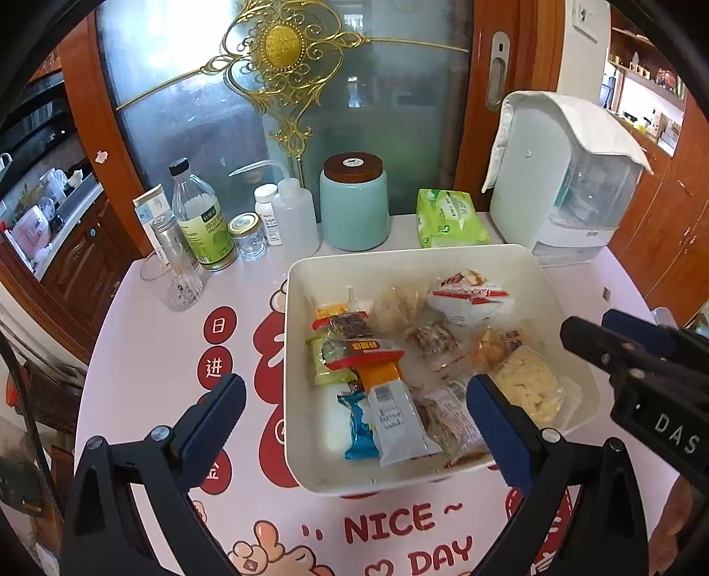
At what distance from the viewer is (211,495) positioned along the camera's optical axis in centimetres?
21.9

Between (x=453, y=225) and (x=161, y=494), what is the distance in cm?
41.2

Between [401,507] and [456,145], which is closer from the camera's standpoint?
[401,507]

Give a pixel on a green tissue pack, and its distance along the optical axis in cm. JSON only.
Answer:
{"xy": [450, 217], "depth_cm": 37.4}

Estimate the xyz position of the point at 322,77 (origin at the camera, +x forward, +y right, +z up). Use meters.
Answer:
(0.306, -0.045, 0.333)

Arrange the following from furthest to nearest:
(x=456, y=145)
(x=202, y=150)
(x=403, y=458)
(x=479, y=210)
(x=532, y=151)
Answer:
(x=479, y=210) → (x=456, y=145) → (x=202, y=150) → (x=532, y=151) → (x=403, y=458)

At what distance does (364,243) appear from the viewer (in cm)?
42.2

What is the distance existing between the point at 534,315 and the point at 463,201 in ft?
0.706

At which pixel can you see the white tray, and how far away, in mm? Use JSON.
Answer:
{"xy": [297, 385], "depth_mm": 246}

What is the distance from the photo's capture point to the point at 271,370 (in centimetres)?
31.9

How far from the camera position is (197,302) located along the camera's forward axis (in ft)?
1.270

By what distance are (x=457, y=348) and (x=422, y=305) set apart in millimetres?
69

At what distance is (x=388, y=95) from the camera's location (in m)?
0.347

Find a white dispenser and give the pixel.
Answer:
(566, 177)

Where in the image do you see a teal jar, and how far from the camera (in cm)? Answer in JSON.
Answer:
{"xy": [354, 205], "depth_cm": 36.8}

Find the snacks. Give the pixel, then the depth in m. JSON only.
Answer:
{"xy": [390, 354], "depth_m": 0.284}

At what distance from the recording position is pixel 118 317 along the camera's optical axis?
0.375m

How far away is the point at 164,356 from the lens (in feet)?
1.076

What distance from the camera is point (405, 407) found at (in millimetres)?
230

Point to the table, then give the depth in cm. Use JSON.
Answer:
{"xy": [146, 354], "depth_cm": 33.0}

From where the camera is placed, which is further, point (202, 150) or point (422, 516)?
point (202, 150)

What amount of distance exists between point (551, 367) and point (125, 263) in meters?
0.813

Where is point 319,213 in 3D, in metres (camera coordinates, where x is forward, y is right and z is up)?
(0.448, -0.057, 0.149)
